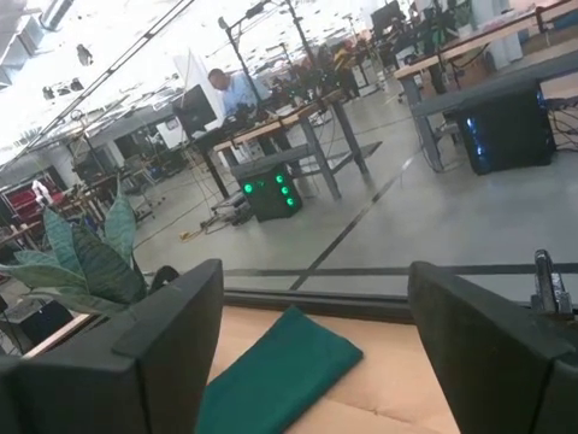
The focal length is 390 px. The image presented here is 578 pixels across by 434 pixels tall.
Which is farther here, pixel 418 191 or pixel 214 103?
pixel 214 103

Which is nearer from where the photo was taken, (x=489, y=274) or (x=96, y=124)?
(x=489, y=274)

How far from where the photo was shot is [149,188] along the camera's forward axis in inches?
122.98

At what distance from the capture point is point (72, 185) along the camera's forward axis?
10.094 feet

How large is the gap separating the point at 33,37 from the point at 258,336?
10.787 feet

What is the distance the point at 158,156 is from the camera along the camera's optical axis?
3.07 m

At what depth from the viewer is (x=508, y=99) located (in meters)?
2.31

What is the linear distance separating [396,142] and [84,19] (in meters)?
2.42

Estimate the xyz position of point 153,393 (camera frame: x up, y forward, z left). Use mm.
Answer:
(-29, 63, 22)

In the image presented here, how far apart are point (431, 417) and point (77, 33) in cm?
337.6

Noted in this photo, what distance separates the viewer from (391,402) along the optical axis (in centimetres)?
29.5

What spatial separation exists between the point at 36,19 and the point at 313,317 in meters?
3.33

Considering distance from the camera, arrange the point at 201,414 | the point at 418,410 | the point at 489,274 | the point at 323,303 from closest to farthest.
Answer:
the point at 418,410, the point at 201,414, the point at 323,303, the point at 489,274

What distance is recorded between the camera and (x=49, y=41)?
280.0 centimetres

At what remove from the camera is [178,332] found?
0.232ft

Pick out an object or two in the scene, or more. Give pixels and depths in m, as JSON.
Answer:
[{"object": "dark green folded cloth", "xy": [281, 380], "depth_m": 0.359}]

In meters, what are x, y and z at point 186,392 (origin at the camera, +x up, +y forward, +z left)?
(-0.034, 0.076, 0.020)

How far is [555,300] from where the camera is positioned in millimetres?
294
